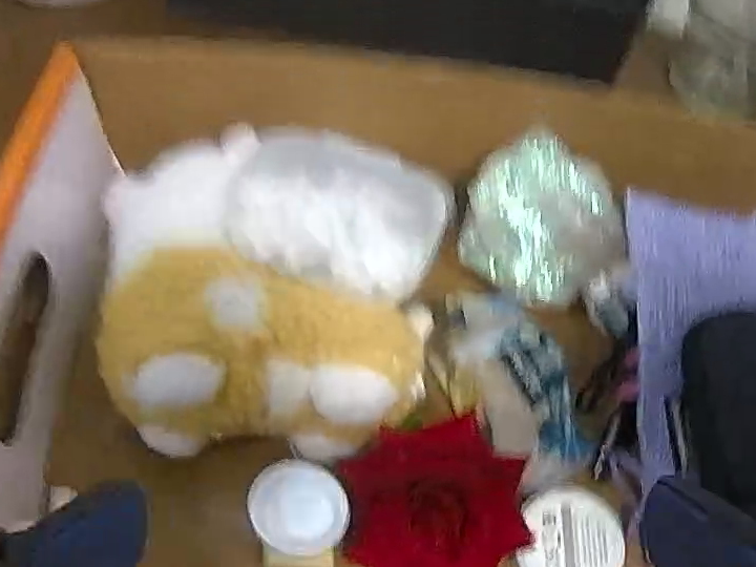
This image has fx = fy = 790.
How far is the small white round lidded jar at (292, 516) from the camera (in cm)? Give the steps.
Physical span ≈ 3.1 cm
Edge pixels: (247, 516), (350, 516)
Span in pixels = 350 − 247 = 103 px
Distance = focal length × physical span ÷ span in pixels = 790 × 3.1 ÷ 103 = 23.8 cm
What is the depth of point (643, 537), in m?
0.138
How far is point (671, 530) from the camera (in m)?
0.128
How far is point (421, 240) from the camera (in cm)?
25.3
